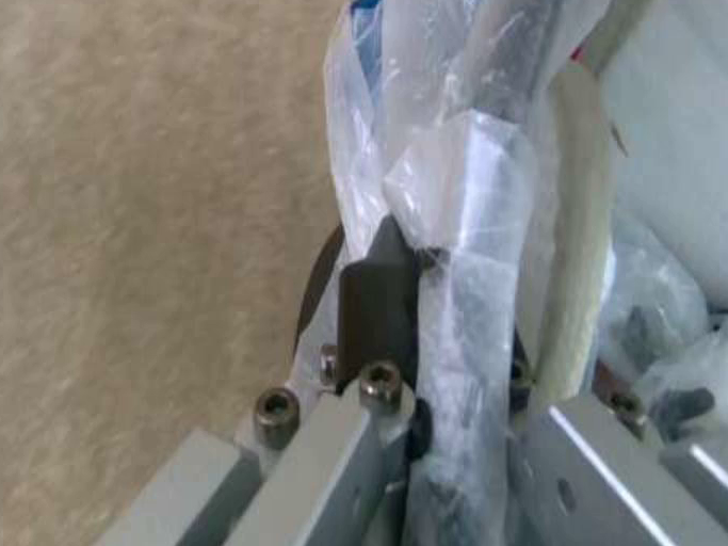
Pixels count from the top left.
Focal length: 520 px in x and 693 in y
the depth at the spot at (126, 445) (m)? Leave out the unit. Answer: 0.335
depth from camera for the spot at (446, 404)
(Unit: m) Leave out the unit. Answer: 0.104
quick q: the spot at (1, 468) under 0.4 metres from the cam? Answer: Yes.
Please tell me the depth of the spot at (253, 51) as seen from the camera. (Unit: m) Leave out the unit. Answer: 0.408
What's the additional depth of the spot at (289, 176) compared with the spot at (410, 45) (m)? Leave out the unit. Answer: 0.268
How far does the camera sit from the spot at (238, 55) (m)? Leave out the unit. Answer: 0.403
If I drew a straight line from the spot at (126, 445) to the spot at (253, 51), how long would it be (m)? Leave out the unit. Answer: 0.236
